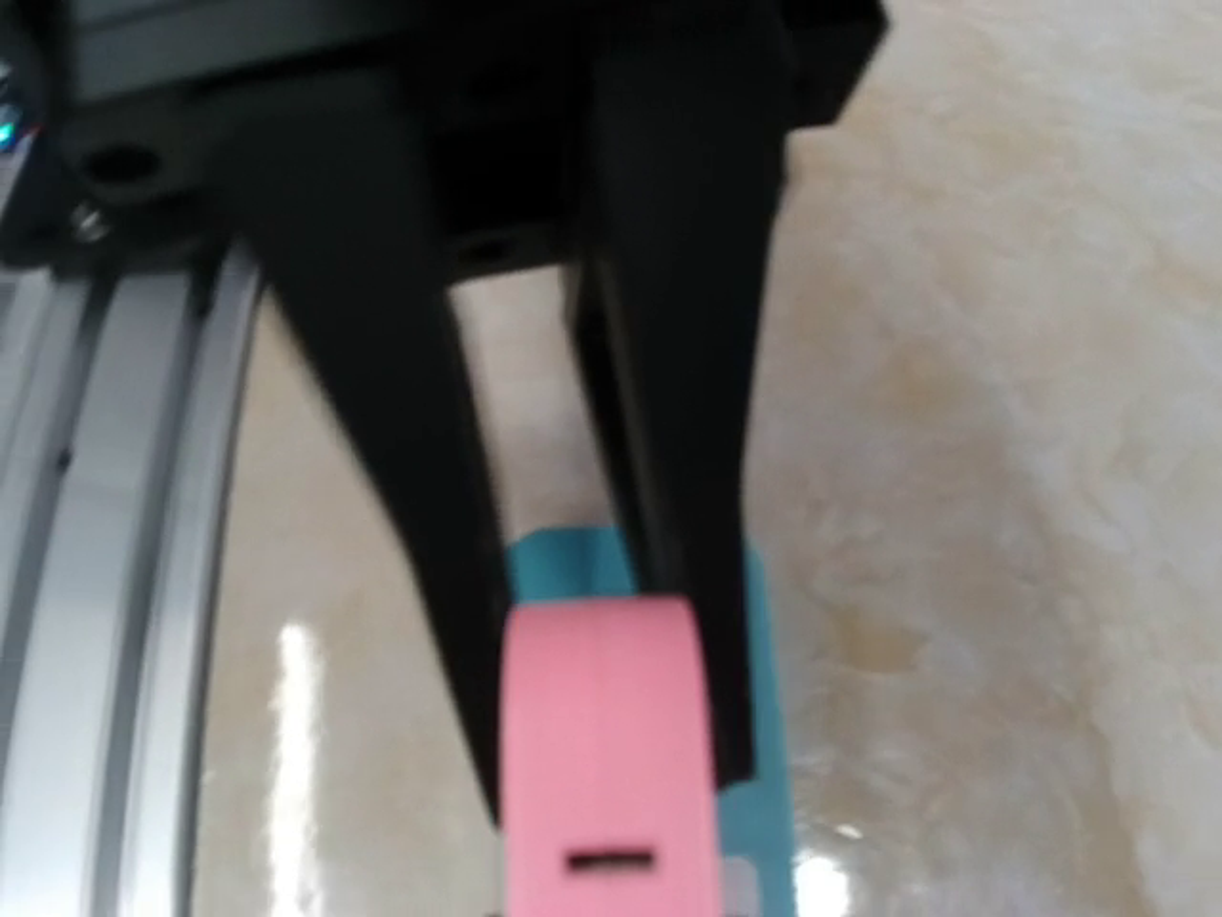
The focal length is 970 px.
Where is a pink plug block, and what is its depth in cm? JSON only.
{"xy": [608, 820], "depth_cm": 7.3}
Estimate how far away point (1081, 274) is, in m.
0.259
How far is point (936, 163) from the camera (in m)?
0.282
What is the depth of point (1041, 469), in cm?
22.5
